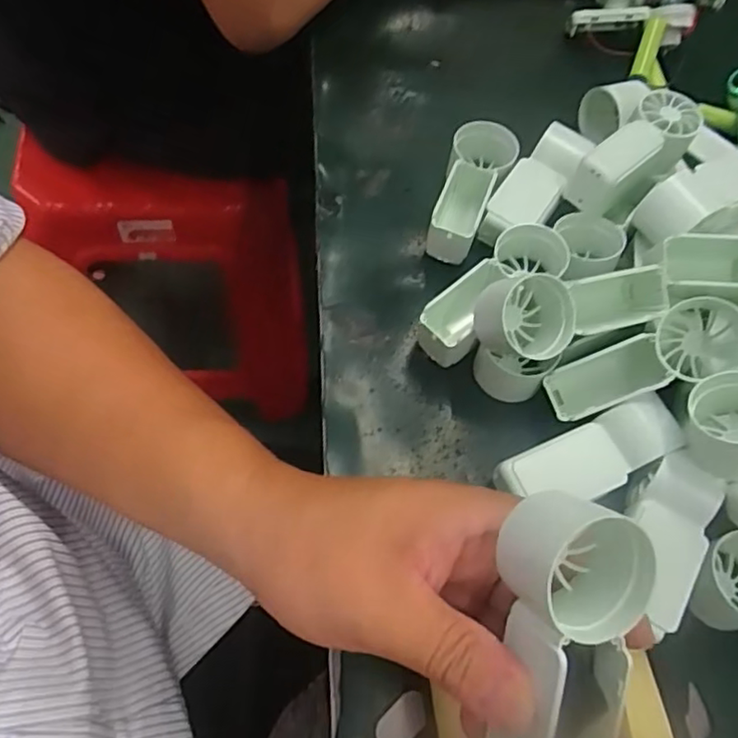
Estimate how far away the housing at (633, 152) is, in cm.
38.1
